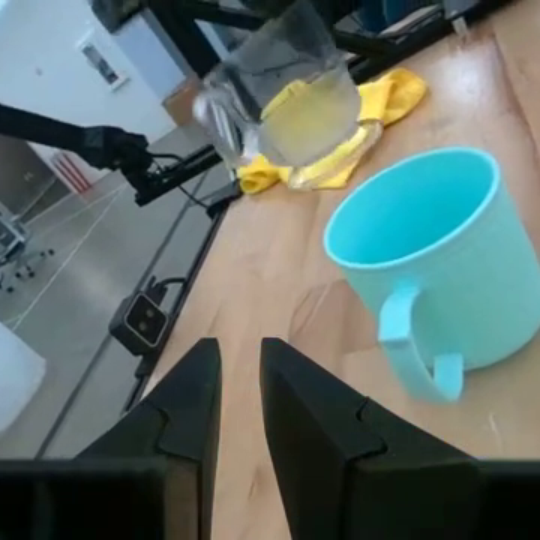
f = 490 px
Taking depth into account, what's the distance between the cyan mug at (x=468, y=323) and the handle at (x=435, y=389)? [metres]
0.035 metres

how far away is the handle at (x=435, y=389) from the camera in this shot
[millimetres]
218 millimetres

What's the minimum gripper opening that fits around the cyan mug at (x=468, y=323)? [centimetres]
7.7 centimetres

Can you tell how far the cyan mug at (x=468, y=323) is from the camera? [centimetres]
22.5 centimetres

